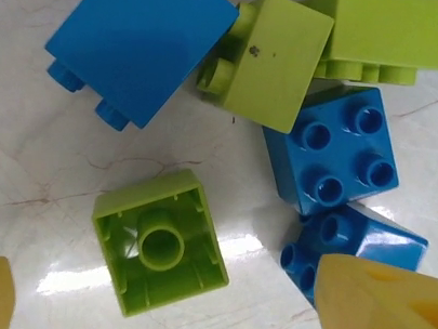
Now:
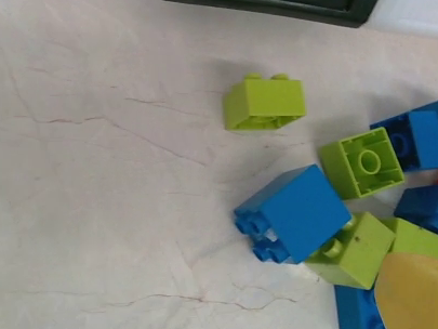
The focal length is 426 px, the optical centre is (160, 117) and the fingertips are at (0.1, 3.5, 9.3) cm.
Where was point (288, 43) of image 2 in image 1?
out of view
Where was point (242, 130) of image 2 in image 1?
out of view
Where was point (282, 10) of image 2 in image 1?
out of view
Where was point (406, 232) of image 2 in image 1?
[355, 9]
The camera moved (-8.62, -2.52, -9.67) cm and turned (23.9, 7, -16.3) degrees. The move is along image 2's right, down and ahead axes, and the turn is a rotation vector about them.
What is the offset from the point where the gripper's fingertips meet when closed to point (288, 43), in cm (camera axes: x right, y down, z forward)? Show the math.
Same point in image 1: out of view, so can't triangulate
Depth ~ 26.1 cm
Right of the camera = (x - centre x) * depth / focal length = (288 - 160) * 26.1 / 426 = 7.8 cm
Down from the camera = (y - centre y) * depth / focal length = (43 - 117) * 26.1 / 426 = -4.5 cm
Offset = (right, down, depth) - fingertips = (7.8, -4.5, 26.1) - (0.1, 3.5, 9.3) = (7.7, -8.0, 16.8) cm
If I closed now, would that point be between the fingertips? no
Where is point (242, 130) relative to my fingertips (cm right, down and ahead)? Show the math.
Same point in image 1: out of view, so can't triangulate
Depth ~ 23.7 cm
Right of the camera = (x - centre x) * depth / focal length = (242 - 160) * 23.7 / 426 = 4.6 cm
Down from the camera = (y - centre y) * depth / focal length = (130 - 117) * 23.7 / 426 = 0.7 cm
Offset = (right, down, depth) - fingertips = (4.6, 0.7, 23.7) - (0.1, 3.5, 9.3) = (4.5, -2.8, 14.4) cm
If I closed now, would that point be between the fingertips? no
